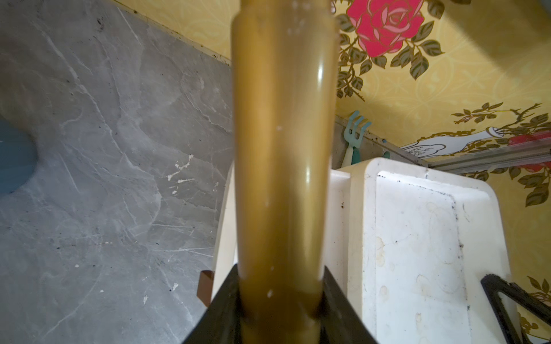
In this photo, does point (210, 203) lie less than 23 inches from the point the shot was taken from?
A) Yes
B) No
A
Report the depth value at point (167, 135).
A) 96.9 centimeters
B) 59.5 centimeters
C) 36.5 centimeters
C
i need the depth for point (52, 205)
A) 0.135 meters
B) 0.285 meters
B
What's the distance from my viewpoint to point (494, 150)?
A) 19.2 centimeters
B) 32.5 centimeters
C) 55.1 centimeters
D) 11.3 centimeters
C
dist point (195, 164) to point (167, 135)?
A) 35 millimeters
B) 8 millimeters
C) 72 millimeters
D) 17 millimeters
C
